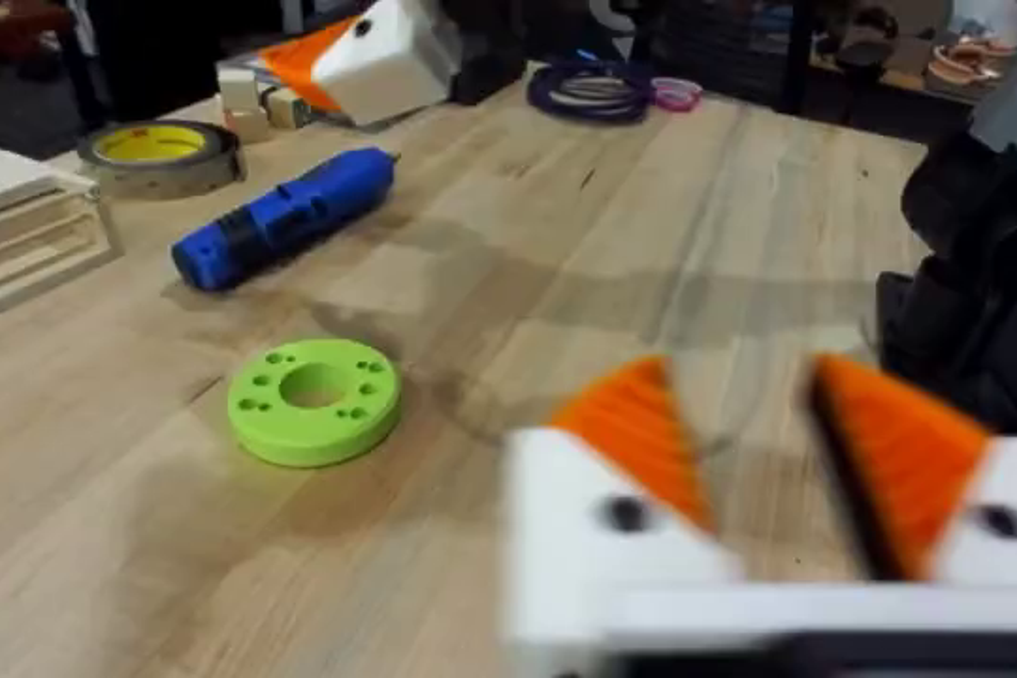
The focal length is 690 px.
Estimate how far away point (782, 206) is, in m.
0.67
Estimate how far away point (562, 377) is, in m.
0.43
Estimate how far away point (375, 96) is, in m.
0.31
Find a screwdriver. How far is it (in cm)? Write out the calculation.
Location: (283, 217)
Endpoints: (273, 187), (305, 247)
Size in the image = sqrt((305 - 273)^2 + (247 - 187)^2) = 68 px
Physical size: about 4.7 cm
Depth = focal length * physical size / size in the image = 690 * 4.7 / 68 = 47.7 cm
